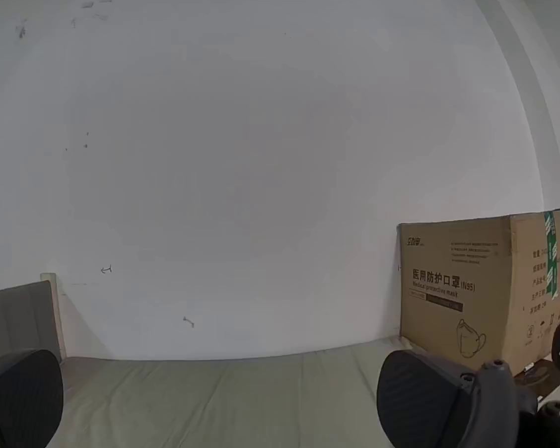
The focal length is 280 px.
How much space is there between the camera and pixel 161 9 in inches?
43.31

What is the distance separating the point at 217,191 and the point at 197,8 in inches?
38.91

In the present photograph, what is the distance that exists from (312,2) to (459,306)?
1565mm

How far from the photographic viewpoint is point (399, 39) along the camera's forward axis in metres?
1.302

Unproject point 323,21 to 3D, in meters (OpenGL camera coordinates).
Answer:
(0.280, 1.044, -1.234)

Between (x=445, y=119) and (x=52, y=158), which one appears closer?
(x=52, y=158)

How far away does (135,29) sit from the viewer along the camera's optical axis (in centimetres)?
107.2

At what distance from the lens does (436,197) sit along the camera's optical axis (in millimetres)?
1295

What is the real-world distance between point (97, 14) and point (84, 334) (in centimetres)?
168.1

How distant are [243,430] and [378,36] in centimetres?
179.0

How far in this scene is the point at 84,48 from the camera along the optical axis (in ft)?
3.339

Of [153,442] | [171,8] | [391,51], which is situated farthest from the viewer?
[391,51]

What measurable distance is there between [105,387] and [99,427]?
24.9 cm

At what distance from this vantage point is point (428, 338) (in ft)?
3.305

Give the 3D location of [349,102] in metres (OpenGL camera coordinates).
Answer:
(0.343, 0.554, -1.228)

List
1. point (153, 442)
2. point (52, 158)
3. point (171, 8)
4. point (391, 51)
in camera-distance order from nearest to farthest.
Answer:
point (153, 442)
point (52, 158)
point (171, 8)
point (391, 51)

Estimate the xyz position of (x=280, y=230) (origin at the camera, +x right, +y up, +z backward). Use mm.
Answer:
(4, -27, -1146)

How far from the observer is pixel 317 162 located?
46.74 inches

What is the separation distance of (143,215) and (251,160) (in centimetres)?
50.1

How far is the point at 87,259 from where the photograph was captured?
988mm

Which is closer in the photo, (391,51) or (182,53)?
(182,53)

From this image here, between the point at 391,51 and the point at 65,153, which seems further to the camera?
the point at 391,51

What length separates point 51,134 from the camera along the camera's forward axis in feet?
3.191
